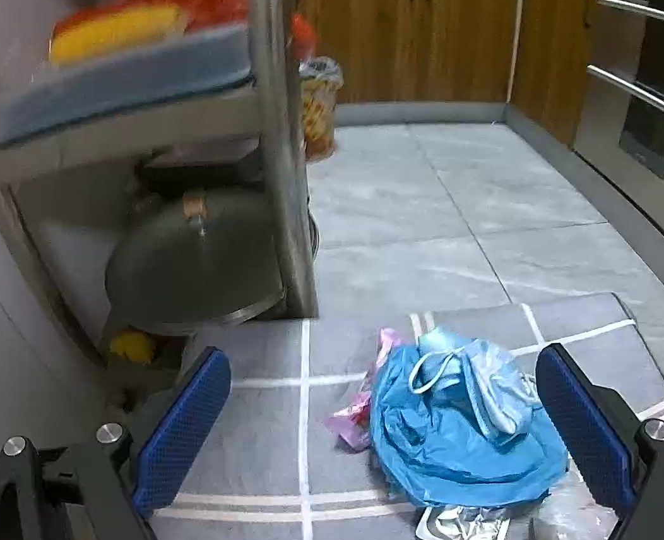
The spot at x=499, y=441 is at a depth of 0.274 m.
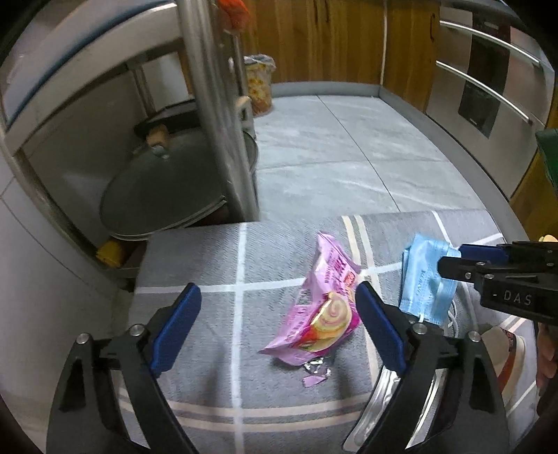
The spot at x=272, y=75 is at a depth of 1.011 m.
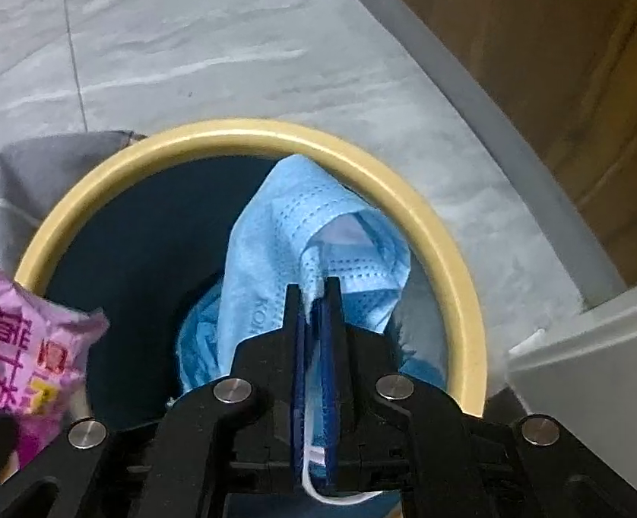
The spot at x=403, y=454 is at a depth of 0.073 m.
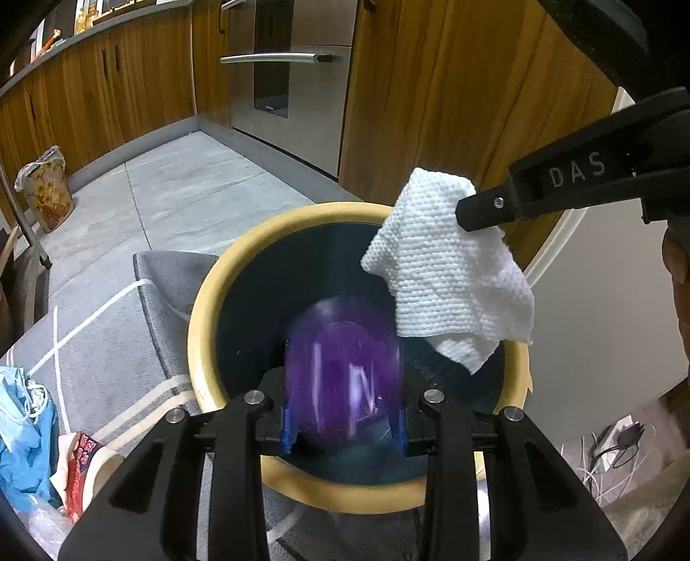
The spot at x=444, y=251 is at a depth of 0.150 m.
